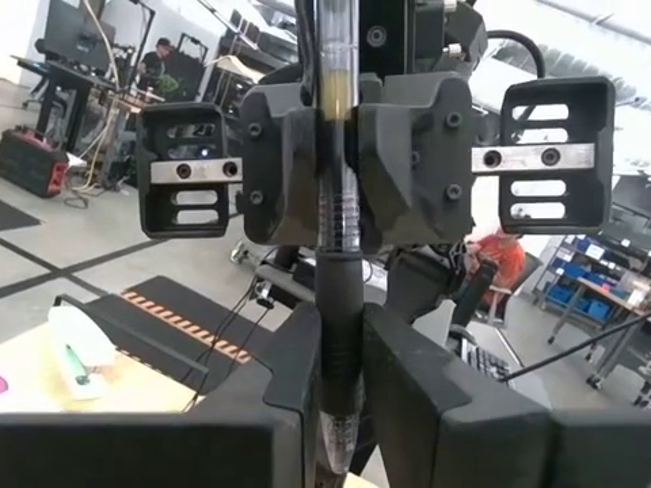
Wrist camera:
Pick the nearer of the spot at pixel x=244, y=58 and the spot at pixel x=464, y=128. Pretty sure it's the spot at pixel x=464, y=128.
Can you see whether the spot at pixel x=464, y=342 or the spot at pixel x=639, y=347 is farther from the camera? It's the spot at pixel x=639, y=347.
Depth difference? the spot at pixel x=619, y=273 vs. the spot at pixel x=221, y=304. No need to be exact. About 2.1 meters.
Find the distance between the spot at pixel x=223, y=283 and the camera. No need to be exact. Around 3.3 meters.
Kindly provide the distance between the spot at pixel x=223, y=283 and the spot at pixel x=639, y=347. No need to be exact. Around 4.5 meters, point to point.
what's the real distance the spot at pixel x=221, y=304 to the spot at pixel x=619, y=273
No need to be exact. 4.6 meters
